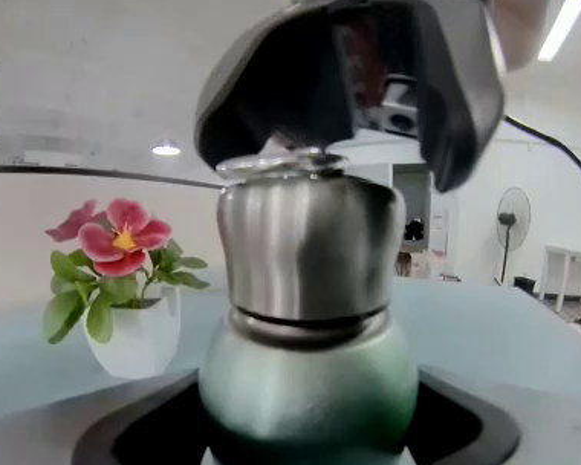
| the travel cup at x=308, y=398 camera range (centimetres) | 6.0 |
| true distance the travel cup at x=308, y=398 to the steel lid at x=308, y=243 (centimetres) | 4.8 |
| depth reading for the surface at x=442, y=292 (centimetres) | 41.2 |
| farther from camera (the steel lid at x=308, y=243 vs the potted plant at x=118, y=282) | potted plant |
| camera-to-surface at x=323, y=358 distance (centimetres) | 6.5 |
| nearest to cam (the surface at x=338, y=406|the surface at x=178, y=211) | surface at x=338, y=406 |
